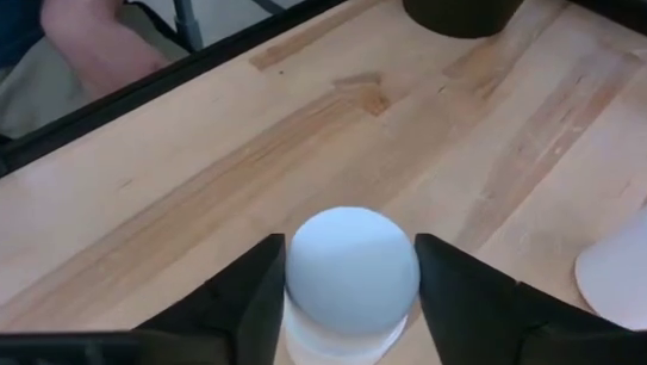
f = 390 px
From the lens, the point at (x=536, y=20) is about 29.4 centimeters away.
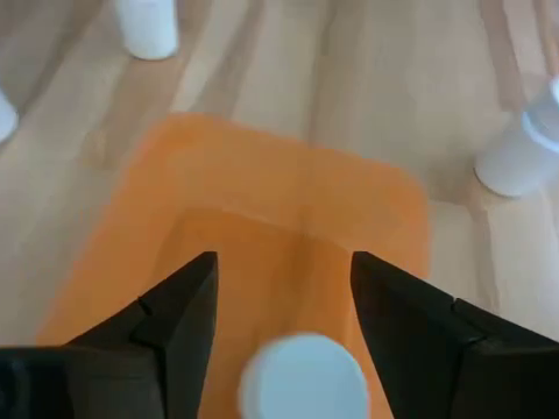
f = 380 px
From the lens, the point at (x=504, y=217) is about 25.0 centimeters away.
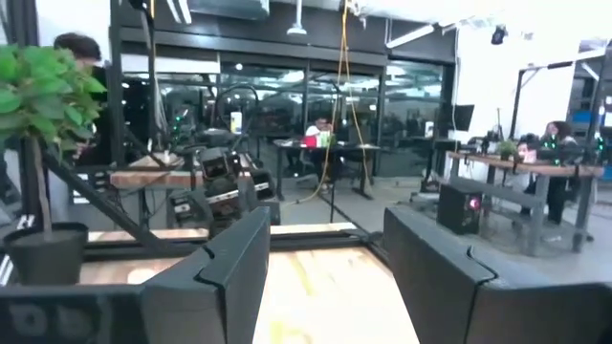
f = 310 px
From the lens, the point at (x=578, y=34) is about 353.9 centimeters away.
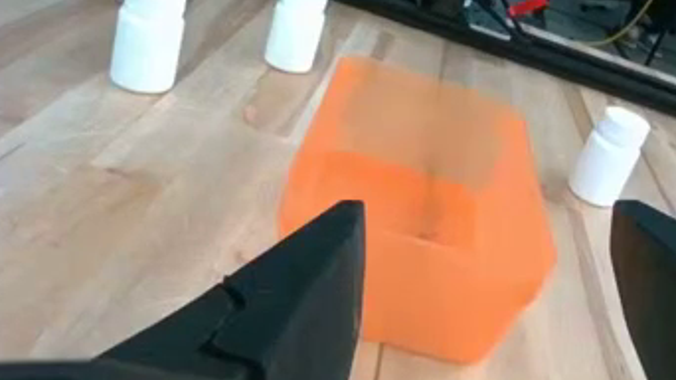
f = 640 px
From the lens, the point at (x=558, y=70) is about 71.3 centimeters away.
